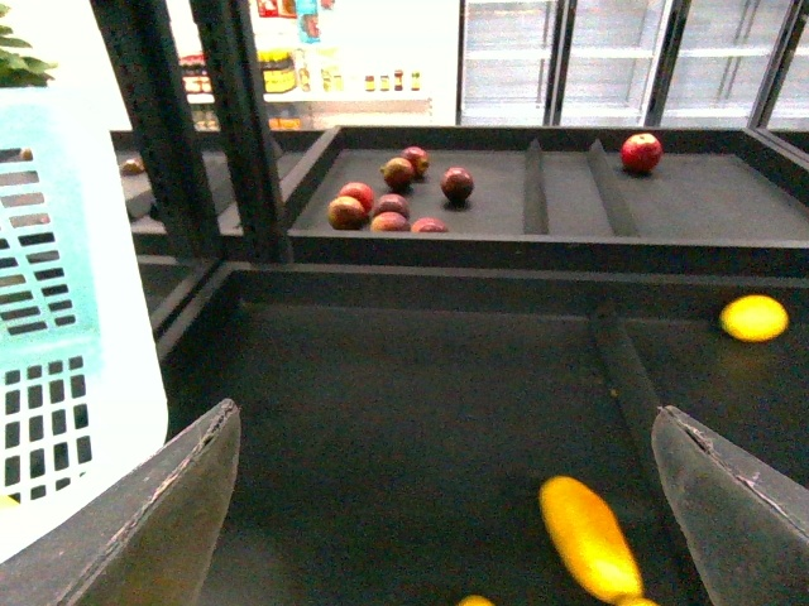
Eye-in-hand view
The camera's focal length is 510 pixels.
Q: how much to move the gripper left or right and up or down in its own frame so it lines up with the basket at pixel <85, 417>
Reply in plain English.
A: The alignment correction needed for the basket at pixel <85, 417> in the gripper frame is 0.251 m left and 0.190 m down.
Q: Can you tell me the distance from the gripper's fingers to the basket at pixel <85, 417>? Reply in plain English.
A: Straight-line range from the fingertips to the basket at pixel <85, 417>: 0.378 m.
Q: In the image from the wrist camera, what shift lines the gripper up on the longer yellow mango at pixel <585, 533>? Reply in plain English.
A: Along its own axes, the gripper should go toward the longer yellow mango at pixel <585, 533> by 0.156 m right and 0.335 m down.
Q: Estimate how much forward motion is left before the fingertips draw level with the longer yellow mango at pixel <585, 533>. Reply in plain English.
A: The approach depth from the fingertips to the longer yellow mango at pixel <585, 533> is about 0.216 m.
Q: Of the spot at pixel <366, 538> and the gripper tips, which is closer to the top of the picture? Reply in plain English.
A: The gripper tips are nearer the top of the picture than the spot at pixel <366, 538>.
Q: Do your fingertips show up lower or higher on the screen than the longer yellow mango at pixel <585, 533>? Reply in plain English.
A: The fingertips are higher in the photo.
